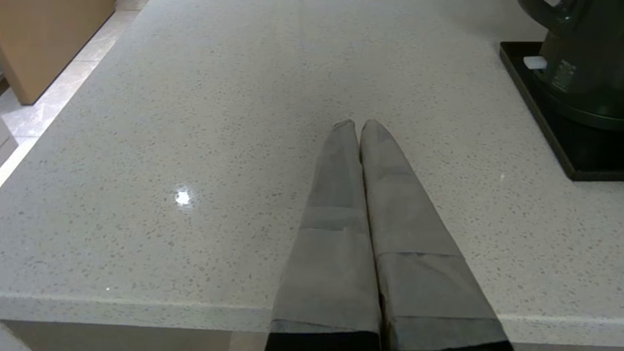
Question: Compare the depth of point (x=351, y=60) and point (x=199, y=191); which is closer to the camera?
Answer: Point (x=199, y=191)

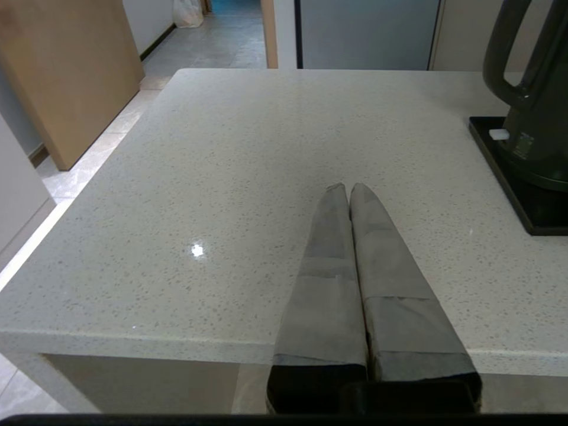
Question: Compare the depth of point (x=278, y=55) and point (x=406, y=118); which is closer to the camera?
Answer: Point (x=406, y=118)

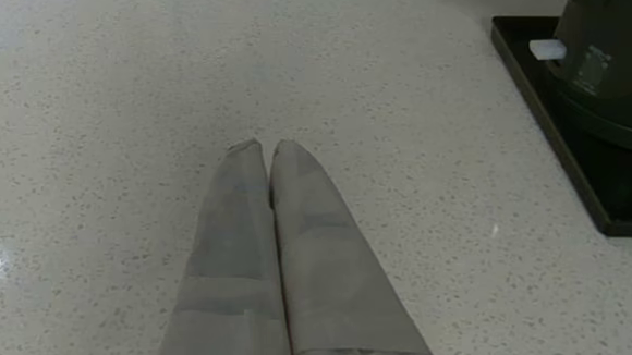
Question: Compare the depth of point (x=216, y=134) and point (x=518, y=301); which is closer to the camera?
Answer: Point (x=518, y=301)

